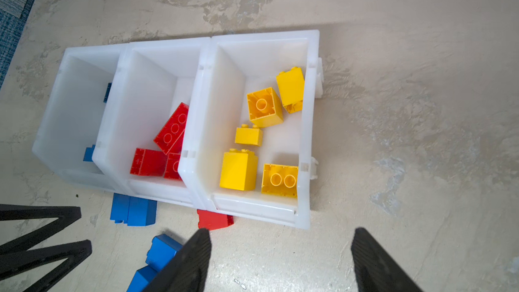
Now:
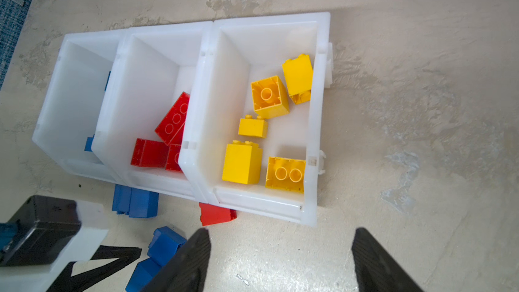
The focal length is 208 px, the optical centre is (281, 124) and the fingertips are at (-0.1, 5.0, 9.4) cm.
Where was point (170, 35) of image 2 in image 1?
[169, 50]
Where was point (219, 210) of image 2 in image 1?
[216, 217]
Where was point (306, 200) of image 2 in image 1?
[300, 204]
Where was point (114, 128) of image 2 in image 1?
[115, 139]
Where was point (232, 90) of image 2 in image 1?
[229, 101]
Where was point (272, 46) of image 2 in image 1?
[266, 60]
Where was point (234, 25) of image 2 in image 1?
[231, 41]
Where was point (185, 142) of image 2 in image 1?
[185, 151]
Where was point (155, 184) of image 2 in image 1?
[154, 192]
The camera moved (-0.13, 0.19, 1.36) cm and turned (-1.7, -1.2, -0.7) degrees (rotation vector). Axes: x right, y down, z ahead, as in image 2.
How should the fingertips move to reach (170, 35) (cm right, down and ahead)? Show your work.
Same point in image 1: (169, 50)
Lens distortion: small
With the camera's turn undone = (169, 50) rotated by (1.7, 1.2, 0.7) degrees = (174, 42)
Shift in y = 42 − 35 = 7 px, too small to triangulate
Depth by eye ≈ 23.9 cm
Right of the camera ≈ -12.8 cm
Down from the camera ≈ -9.6 cm
From the fingertips = (right, down, depth) − fingertips = (-12.8, -9.6, 23.9) − (-0.1, 5.0, 9.4) = (-12.7, -14.6, 14.5) cm
Would closing now pinch that exact spot? no
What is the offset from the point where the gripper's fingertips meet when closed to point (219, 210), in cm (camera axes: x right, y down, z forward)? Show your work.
Same point in image 1: (216, 217)
Lens distortion: small
With the camera's turn undone = (216, 217) rotated by (1.7, 1.2, 0.7) degrees = (220, 208)
Shift in y = 208 − 210 = -2 px, too small to triangulate
Depth by eye ≈ 24.8 cm
Right of the camera ≈ -7.4 cm
Down from the camera ≈ 9.7 cm
From the fingertips = (right, down, depth) − fingertips = (-7.4, 9.7, 24.8) − (-0.1, 5.0, 9.4) = (-7.3, 4.7, 15.4) cm
Would closing now pinch that exact spot? no
